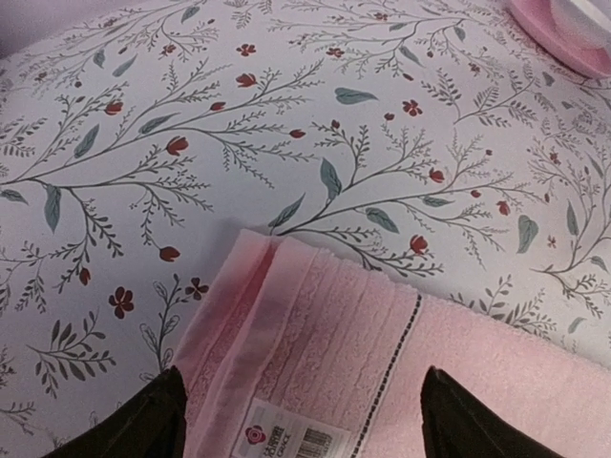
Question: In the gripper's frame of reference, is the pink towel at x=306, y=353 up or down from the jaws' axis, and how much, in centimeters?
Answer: down 2.9 centimeters

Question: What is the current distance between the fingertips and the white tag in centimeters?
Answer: approx. 5.8 centimeters

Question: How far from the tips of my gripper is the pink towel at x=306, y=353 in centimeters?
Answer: approx. 5.0 centimeters

